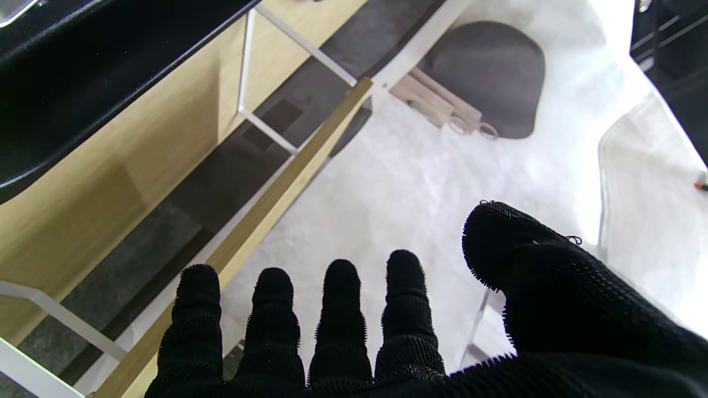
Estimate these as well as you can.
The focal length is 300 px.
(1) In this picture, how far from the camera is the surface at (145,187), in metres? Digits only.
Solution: 0.396
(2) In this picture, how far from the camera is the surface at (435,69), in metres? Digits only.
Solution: 0.757
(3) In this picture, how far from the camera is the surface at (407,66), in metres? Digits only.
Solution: 0.735
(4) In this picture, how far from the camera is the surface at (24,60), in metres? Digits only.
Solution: 0.169
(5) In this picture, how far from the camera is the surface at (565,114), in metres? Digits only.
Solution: 0.799
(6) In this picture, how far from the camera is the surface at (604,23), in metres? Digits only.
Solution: 0.765
